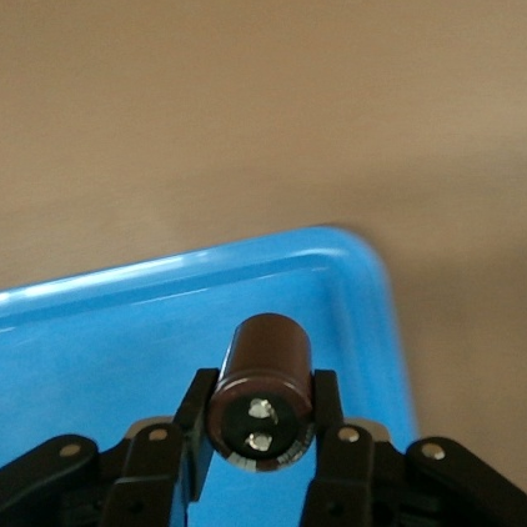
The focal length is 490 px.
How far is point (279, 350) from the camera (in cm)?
15.1
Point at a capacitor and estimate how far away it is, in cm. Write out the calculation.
Location: (259, 420)
Edges: (214, 392), (311, 392)
Size in pixels = 311 - 214 = 97 px
Physical size ≈ 2.7 cm
Distance from the camera = focal length * physical size / size in pixels = 490 * 2.7 / 97 = 13.6 cm
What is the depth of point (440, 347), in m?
0.294
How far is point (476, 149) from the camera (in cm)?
29.1
